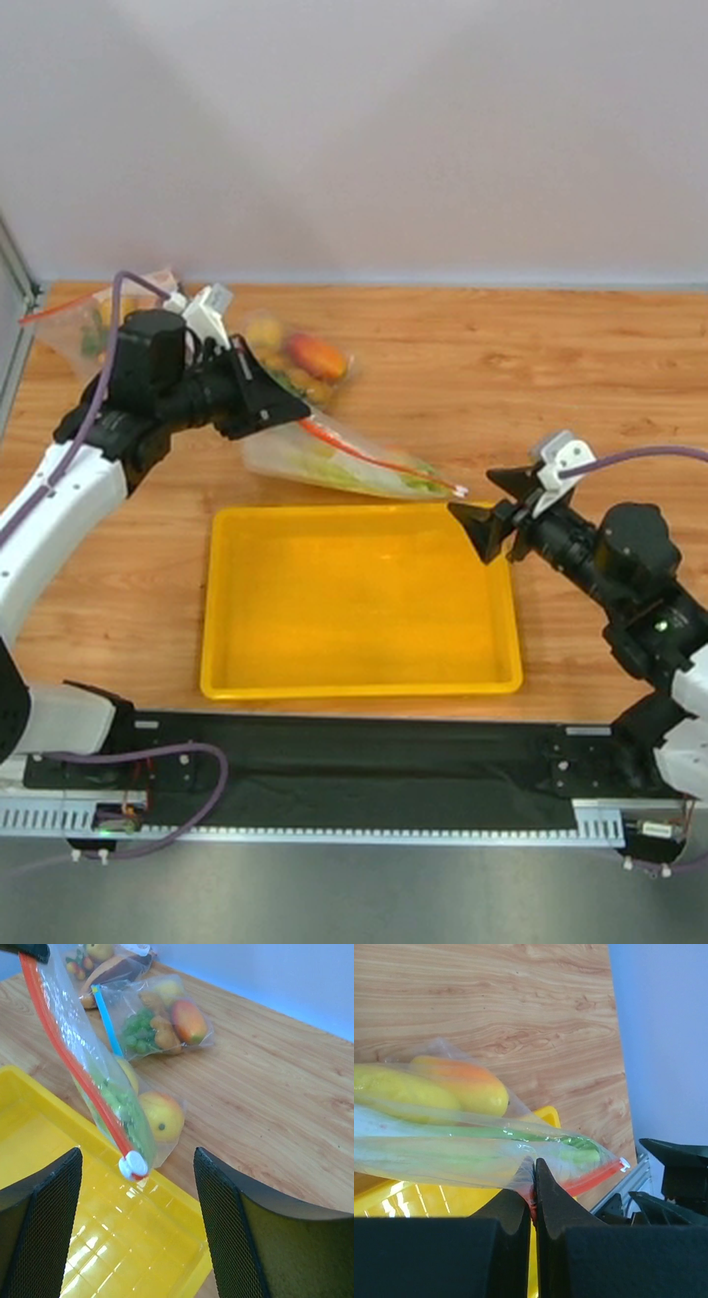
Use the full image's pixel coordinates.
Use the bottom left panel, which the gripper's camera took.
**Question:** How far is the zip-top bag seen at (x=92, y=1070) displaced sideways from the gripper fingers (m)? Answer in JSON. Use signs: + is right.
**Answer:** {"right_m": -0.033}

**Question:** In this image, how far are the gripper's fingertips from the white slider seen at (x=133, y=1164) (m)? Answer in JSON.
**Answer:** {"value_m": 0.026}

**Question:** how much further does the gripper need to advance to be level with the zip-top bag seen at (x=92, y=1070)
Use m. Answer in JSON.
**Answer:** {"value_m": 0.080}

